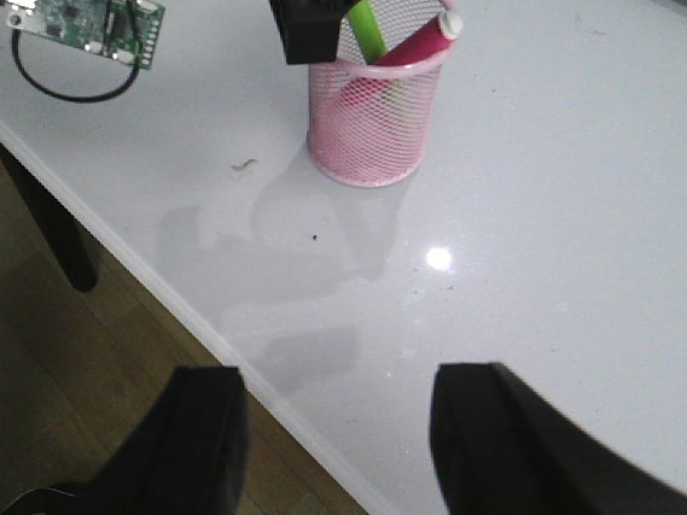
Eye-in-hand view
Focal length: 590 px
> Are the camera and the spot at (511,264) separated by more than 600 millimeters?
no
> For this image, determine the depth of the spot at (111,331).
1185 millimeters
> Say which is more distant from the camera: the spot at (316,369) or the spot at (82,422).
the spot at (82,422)
